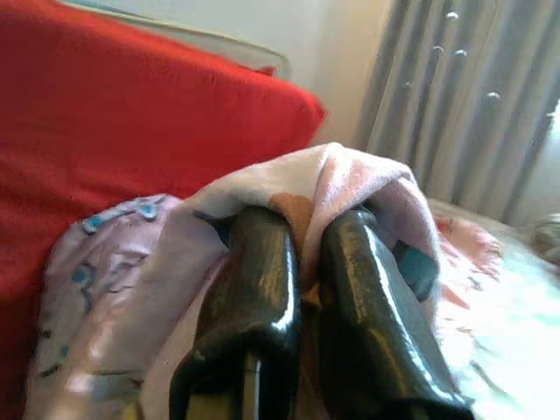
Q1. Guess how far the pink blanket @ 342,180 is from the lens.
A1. The scene depth at the pink blanket @ 342,180 is 9 cm.

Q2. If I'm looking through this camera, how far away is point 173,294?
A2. By my estimate, point 173,294 is 11 cm from the camera.

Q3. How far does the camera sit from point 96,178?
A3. From the viewpoint of this photo, point 96,178 is 57 cm away.

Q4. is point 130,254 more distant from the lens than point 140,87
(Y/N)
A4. Y

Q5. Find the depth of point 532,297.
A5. The scene depth at point 532,297 is 90 cm.

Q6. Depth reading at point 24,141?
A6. Point 24,141 appears at a camera distance of 44 cm.

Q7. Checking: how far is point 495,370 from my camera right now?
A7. Looking through the camera, point 495,370 is about 65 cm away.

